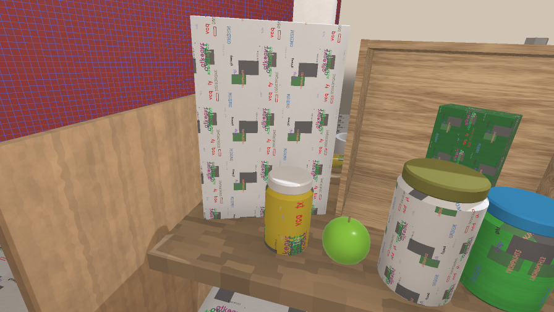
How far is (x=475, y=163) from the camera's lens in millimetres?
370

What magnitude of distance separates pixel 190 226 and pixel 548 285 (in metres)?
0.426

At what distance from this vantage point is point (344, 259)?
319 millimetres

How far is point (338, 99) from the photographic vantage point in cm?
37.5

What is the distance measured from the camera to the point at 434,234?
25.4cm

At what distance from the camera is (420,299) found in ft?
0.928

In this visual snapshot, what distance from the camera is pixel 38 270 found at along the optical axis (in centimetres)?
46.2

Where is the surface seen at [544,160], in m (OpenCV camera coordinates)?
(0.454, 0.008, 0.449)

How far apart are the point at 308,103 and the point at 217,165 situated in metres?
0.158

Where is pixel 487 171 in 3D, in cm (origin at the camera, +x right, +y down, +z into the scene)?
(28.7, 2.2, 36.1)

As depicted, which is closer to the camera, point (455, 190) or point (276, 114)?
point (455, 190)

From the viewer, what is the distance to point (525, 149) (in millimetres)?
454

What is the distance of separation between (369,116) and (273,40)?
0.279 m

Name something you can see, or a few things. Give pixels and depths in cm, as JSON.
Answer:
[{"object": "nut", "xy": [536, 41], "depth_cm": 31.1}, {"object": "jar", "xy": [288, 210], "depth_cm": 32.0}, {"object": "box", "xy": [264, 107], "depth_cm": 36.5}]

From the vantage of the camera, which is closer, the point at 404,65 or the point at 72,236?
the point at 404,65

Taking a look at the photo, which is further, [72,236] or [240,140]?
[72,236]

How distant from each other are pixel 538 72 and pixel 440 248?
370 millimetres

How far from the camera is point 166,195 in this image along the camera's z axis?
0.787m
